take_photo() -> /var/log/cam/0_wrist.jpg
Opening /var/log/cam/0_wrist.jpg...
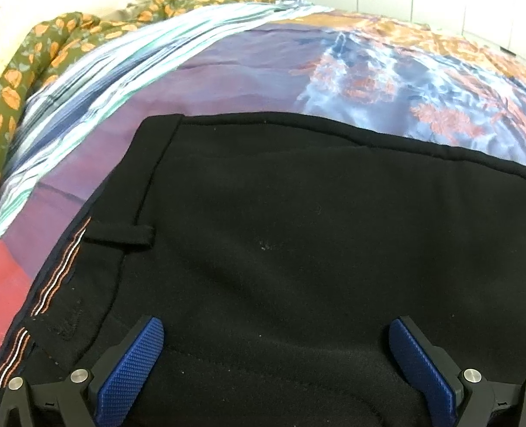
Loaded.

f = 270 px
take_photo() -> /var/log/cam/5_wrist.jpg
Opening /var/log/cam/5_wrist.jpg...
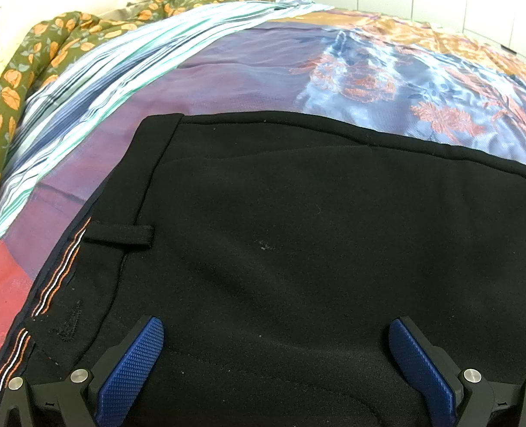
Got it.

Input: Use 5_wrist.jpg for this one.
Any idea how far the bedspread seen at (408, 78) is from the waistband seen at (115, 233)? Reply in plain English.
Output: I'd say 32.7 cm.
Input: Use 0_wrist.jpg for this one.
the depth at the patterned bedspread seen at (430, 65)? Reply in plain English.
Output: Approximately 30.9 cm.
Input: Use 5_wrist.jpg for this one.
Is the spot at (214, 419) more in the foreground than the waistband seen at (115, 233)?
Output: Yep.
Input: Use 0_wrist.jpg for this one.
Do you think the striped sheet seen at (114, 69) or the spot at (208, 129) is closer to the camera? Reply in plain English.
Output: The spot at (208, 129), by the look of it.
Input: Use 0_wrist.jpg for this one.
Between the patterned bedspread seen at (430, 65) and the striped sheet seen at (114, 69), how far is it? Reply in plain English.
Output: Approximately 49.1 cm.
